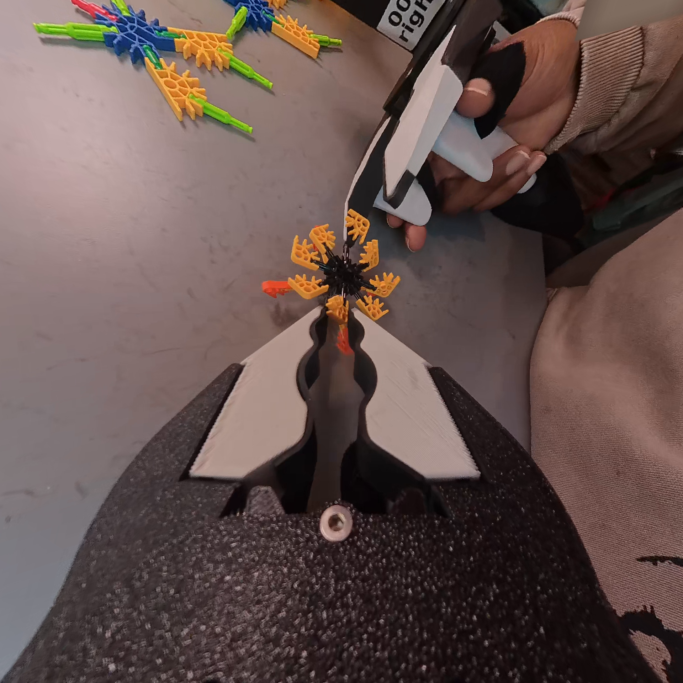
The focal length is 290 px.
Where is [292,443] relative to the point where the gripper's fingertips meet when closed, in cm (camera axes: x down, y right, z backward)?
(4.0, -1.2, 8.2)

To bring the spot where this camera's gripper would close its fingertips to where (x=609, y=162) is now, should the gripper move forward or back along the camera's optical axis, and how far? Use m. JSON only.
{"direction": "forward", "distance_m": 2.178}

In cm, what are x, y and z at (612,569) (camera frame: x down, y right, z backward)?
(12.8, 15.3, -16.1)

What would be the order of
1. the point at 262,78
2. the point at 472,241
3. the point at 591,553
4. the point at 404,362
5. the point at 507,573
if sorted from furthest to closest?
the point at 472,241 > the point at 262,78 > the point at 591,553 > the point at 404,362 > the point at 507,573

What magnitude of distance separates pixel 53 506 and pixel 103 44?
9.31 inches

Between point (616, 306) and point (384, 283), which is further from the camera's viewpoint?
point (616, 306)

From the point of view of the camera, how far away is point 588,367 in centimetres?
21.3

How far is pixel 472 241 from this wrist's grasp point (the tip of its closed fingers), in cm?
17.5

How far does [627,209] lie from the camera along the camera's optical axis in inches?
48.76

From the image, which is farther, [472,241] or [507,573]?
[472,241]

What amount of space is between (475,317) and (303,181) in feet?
0.536

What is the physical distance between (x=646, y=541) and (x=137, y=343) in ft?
0.911

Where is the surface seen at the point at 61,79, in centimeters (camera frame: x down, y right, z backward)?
(-13.4, -14.4, -14.7)

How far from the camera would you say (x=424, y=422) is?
77mm

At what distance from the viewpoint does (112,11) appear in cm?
16.4

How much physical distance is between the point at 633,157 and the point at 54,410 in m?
3.520

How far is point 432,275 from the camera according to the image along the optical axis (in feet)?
0.728

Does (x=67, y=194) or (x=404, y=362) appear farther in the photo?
(x=67, y=194)

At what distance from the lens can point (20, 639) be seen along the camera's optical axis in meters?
0.091

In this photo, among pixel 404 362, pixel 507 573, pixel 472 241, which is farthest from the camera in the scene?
pixel 472 241

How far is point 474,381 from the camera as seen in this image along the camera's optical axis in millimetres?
209

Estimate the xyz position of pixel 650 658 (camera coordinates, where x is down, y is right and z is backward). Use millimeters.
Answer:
(153, 149, -139)

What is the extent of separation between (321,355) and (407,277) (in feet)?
0.309

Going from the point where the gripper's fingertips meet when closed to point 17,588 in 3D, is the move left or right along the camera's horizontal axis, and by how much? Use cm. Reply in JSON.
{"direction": "left", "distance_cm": 10.6}

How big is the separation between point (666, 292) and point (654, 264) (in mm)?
34

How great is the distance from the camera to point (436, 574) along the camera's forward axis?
46 millimetres

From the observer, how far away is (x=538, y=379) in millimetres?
230
